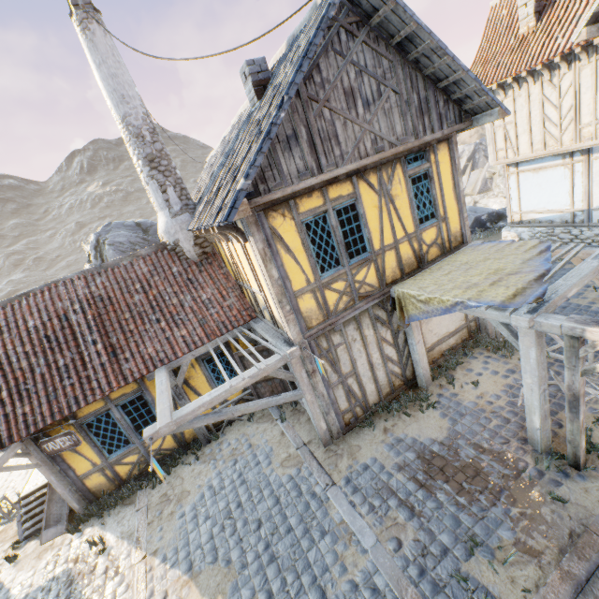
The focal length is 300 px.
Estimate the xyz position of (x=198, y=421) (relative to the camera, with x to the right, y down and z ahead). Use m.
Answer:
(-1.99, 2.42, 5.93)

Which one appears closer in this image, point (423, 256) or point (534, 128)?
point (423, 256)

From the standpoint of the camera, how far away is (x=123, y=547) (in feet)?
22.5

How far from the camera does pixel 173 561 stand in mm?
6168

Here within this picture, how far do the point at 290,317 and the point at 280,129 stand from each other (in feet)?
11.7

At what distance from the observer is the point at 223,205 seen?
536 cm

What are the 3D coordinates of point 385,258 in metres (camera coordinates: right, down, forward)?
(2.06, -0.98, 7.19)

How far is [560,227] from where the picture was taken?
40.1ft

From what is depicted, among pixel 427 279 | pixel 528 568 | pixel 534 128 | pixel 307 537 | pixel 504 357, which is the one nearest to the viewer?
pixel 528 568

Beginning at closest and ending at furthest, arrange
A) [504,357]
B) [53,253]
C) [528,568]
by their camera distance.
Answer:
[528,568]
[504,357]
[53,253]

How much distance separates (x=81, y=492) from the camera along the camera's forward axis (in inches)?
314

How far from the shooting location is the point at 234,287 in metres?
9.27

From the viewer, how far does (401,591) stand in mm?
4570

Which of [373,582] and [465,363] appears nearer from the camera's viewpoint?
[373,582]

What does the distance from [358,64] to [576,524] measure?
28.3 feet

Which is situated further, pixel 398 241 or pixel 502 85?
pixel 502 85

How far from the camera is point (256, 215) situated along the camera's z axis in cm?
564

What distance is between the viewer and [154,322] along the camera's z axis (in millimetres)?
8609

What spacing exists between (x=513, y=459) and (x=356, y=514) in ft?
10.5

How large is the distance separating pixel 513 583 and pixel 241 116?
12631 millimetres

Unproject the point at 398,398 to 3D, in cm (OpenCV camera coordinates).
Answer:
(269, 269, 815)

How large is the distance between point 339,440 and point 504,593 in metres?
3.87

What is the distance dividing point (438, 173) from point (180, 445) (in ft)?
34.0
